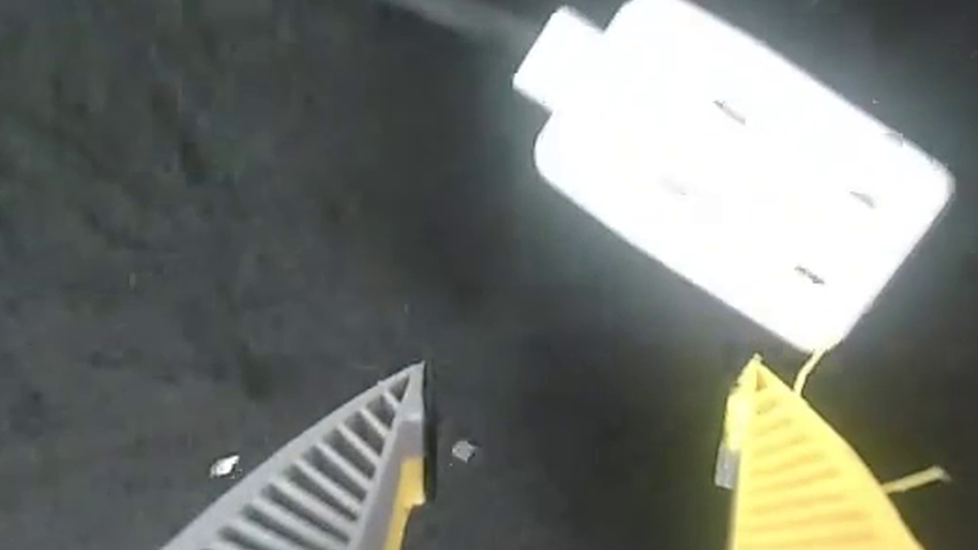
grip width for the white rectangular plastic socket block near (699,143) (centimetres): 3.7
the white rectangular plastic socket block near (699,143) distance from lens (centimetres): 13.5
